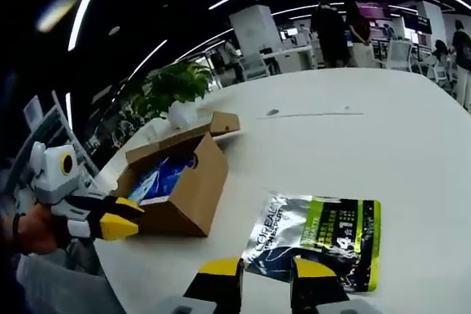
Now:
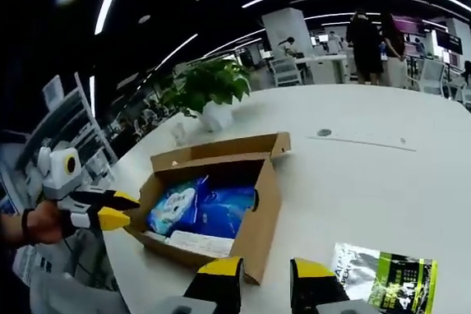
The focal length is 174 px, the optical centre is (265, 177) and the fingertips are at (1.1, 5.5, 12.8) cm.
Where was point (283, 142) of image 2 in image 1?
[229, 121]
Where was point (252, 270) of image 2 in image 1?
[194, 216]
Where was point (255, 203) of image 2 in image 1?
[195, 163]
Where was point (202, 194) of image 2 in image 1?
[163, 172]
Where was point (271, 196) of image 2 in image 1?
[214, 161]
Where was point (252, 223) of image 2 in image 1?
[192, 178]
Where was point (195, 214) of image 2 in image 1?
[157, 186]
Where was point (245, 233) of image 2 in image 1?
[183, 184]
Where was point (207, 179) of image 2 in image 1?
[167, 160]
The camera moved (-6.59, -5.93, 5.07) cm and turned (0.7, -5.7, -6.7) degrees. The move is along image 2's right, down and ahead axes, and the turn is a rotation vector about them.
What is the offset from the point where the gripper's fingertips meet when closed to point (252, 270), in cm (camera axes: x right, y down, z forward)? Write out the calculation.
In image 1: (194, 216)
Lens distortion: too large to triangulate
Estimated depth ≈ 18.2 cm
Right of the camera ≈ -1.5 cm
Down from the camera ≈ 10.7 cm
From the fingertips = (right, down, depth) - fingertips = (-1.5, 10.7, 18.2) - (1.1, 5.5, 12.8) = (-2.6, 5.2, 5.4) cm
Between the fingers? no
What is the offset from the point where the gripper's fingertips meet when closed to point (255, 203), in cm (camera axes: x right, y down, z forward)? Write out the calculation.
In image 1: (195, 163)
Lens distortion: small
Without the rotation = (195, 163) rotated by (-0.7, 5.7, 6.7) degrees = (216, 159)
Disparity in y = 159 - 203 = -44 px
Pixels from centre = 159 - 177 = -18 px
Depth = (focal length · move down - pixels from centre · move ahead) / disparity = (174 · (-5.93) - (-18) · 5.07) / (-44) = (-1031.82 - (-91.26)) / (-44) = -940.56 / (-44) = 21.4 cm
Right of the camera = (x - centre x) · depth / focal length = (255 - 265) · 21.4 / 174 = -1.2 cm
Down from the camera = (y - centre y) · depth / focal length = (203 - 177) · 21.4 / 174 = 3.2 cm
From the fingertips = (right, down, depth) - fingertips = (-1.2, 3.2, 21.4) - (1.1, 5.5, 12.8) = (-2.3, -2.3, 8.6) cm
Between the fingers? no
